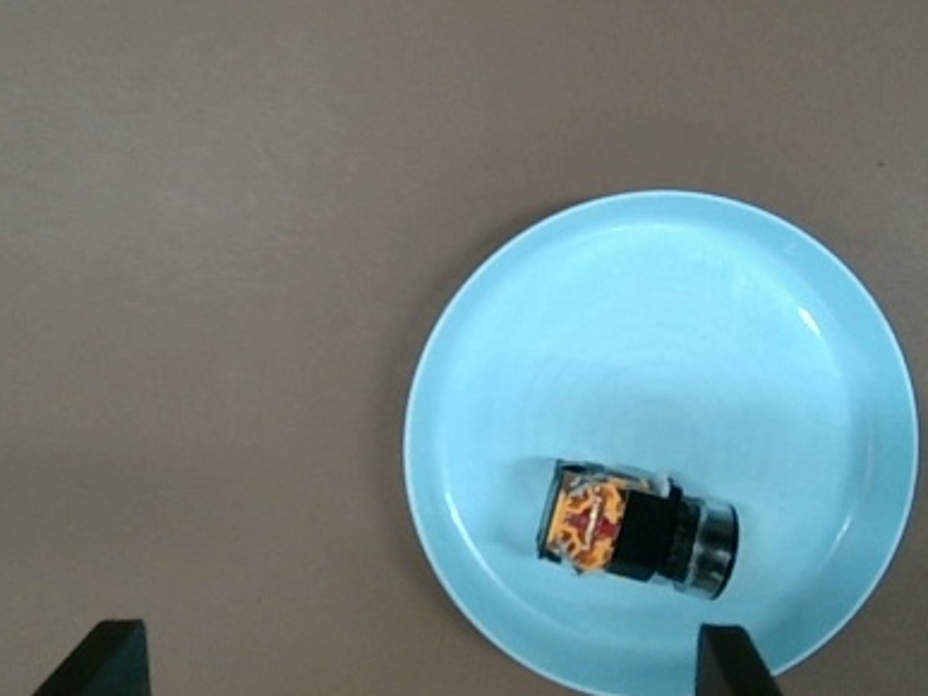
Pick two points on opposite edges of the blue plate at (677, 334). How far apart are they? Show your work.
True size ≈ 18.5 cm
Opposite edges: (416, 521), (905, 366)
Size in pixels = sqrt((905 - 416)^2 + (521 - 366)^2) = 513 px
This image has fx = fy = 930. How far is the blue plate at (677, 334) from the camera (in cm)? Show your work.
Distance from the camera = focal length * true size / size in pixels = 930 * 18.5 / 513 = 33.5 cm
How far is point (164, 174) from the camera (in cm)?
34.6
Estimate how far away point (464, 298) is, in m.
0.33
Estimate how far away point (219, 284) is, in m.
0.35
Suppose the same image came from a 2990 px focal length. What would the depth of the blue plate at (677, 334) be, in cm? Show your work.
Distance from the camera = focal length * true size / size in pixels = 2990 * 18.5 / 513 = 107.8 cm
